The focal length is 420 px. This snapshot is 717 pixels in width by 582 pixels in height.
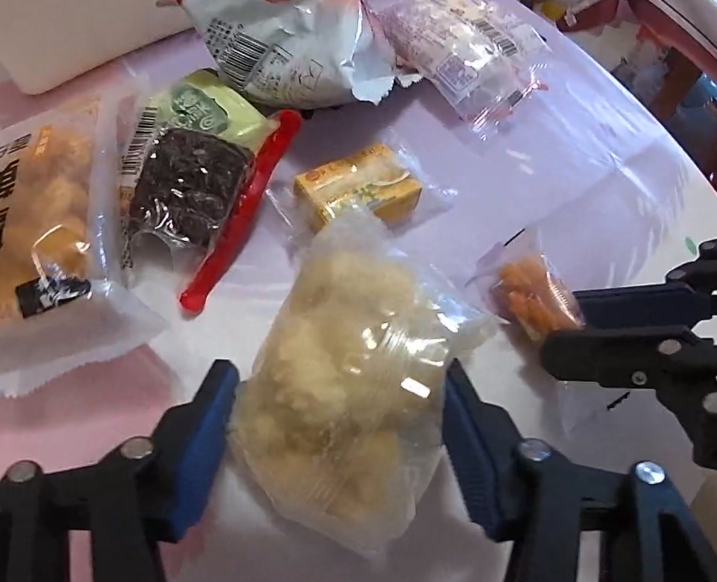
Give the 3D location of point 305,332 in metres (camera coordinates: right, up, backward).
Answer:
(-0.014, -0.011, -0.109)

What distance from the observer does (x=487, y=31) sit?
0.174m

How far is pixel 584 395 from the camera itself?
0.474ft

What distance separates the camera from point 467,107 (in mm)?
182

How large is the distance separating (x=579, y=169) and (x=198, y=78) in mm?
196

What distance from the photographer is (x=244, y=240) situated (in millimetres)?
150

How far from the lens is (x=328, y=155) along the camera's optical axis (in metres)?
0.171

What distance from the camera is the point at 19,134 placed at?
0.106m

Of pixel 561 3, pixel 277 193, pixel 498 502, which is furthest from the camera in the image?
pixel 561 3

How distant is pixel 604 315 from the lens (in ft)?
0.439

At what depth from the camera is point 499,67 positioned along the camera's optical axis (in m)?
0.173

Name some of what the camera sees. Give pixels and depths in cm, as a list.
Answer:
- puffed-snack bag (359,367): 10.5 cm

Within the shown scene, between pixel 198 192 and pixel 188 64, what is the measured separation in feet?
0.374

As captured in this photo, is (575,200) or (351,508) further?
(575,200)

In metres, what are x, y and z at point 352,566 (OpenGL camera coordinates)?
(0.000, -0.089, -0.112)

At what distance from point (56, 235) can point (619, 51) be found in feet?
5.931

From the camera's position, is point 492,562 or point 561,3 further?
point 561,3

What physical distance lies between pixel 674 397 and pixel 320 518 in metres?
0.098
